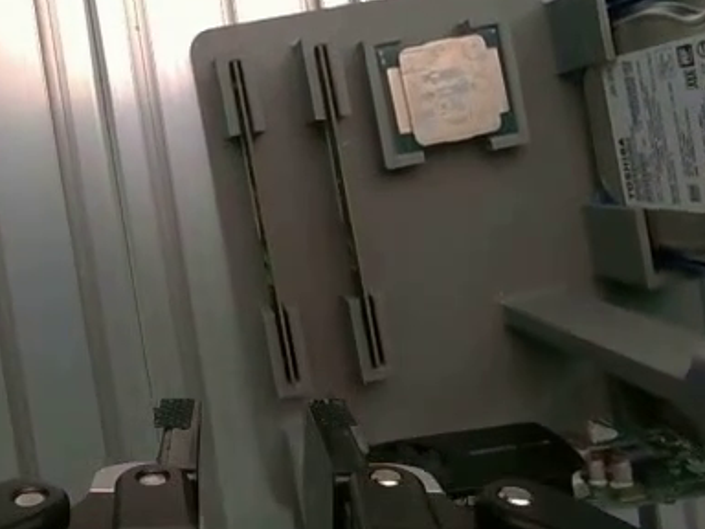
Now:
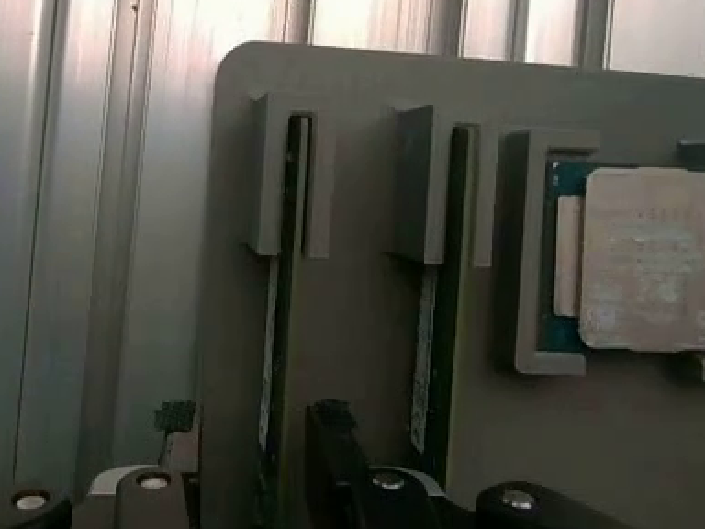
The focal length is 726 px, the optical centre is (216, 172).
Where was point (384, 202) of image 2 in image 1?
[297, 98]
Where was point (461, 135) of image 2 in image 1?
[319, 50]
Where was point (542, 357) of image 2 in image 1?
[401, 158]
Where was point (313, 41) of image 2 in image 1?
[237, 21]
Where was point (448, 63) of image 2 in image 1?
[311, 14]
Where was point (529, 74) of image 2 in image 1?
[355, 8]
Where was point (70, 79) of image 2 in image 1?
[113, 80]
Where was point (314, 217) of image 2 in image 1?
[254, 111]
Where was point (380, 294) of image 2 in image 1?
[308, 148]
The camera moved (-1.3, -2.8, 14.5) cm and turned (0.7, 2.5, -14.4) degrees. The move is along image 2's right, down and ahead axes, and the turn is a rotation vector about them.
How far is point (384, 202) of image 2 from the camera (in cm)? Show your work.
Match in image 1: (297, 98)
Lens distortion: small
Corrected for the turn = (297, 98) rotated by (-0.7, -2.5, 14.4) degrees = (280, 126)
Shift in x = 280 - 384 = -104 px
Pixels from centre = 280 - 216 = 64 px
Depth = (focal length · move right - pixels from centre · move ahead) / shift = (726 · (-1.3) - 64 · 14.5) / (-104) = (-943.8 - 928) / (-104) = -1871.8 / (-104) = 18.0 cm
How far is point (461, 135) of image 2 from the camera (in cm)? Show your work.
Match in image 1: (319, 50)
Lens distortion: small
Corrected for the turn = (319, 50) rotated by (-0.7, -2.5, 14.4) degrees = (313, 85)
Shift in x = 313 - 461 = -148 px
Pixels from centre = 313 - 216 = 97 px
Depth = (focal length · move right - pixels from centre · move ahead) / shift = (726 · (-1.3) - 97 · 14.5) / (-148) = (-943.8 - 1406.5) / (-148) = -2350.3 / (-148) = 15.9 cm
